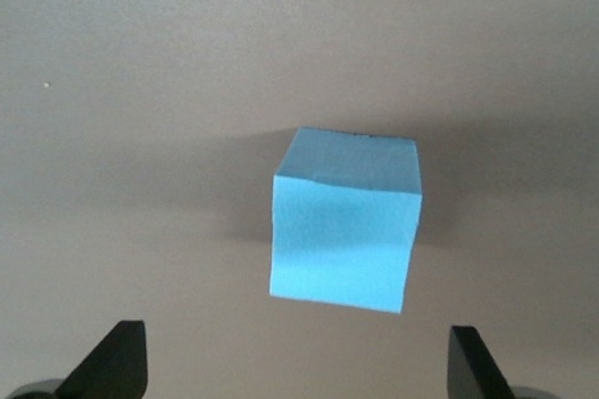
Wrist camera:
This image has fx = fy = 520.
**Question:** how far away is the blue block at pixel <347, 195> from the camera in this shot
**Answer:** Around 20.6 centimetres.

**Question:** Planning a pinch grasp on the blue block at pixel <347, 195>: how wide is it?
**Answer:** That'd be about 5.9 centimetres.

